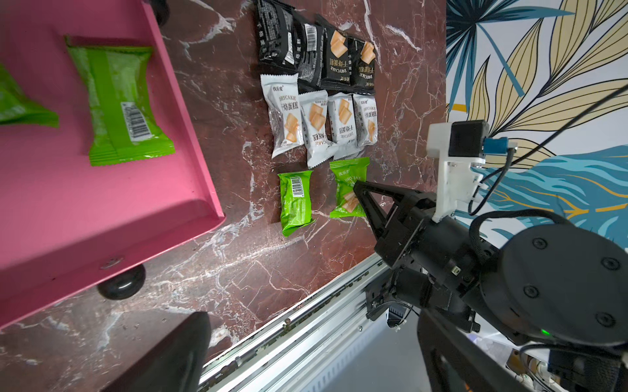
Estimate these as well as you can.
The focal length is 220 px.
Depth of the pink drawer at (200, 159) from the viewer?
Answer: 19.0 centimetres.
Depth of the spot at (217, 281) from the viewer?
Answer: 24.8 centimetres.
Depth of the spot at (286, 103) from the viewer?
Answer: 25.3 centimetres.
Depth of the spot at (133, 96) from the viewer?
Answer: 16.2 centimetres.
Depth of the spot at (454, 109) from the viewer?
Answer: 60.3 centimetres.
Depth of the spot at (305, 179) from the viewer?
Answer: 28.1 centimetres.
ok so the spot at (450, 221) and the spot at (482, 342), which one is further away from the camera in this shot
Answer: The spot at (482, 342).
